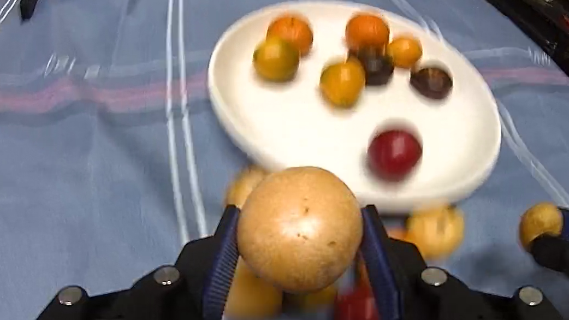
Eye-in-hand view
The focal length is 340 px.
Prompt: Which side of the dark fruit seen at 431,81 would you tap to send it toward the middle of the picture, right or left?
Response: Right.

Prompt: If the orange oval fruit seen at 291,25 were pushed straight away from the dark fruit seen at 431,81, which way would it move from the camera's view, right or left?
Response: Left.

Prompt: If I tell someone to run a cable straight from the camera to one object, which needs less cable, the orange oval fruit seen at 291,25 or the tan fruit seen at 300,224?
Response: The tan fruit.

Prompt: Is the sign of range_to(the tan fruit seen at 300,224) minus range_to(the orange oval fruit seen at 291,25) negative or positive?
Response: Negative.

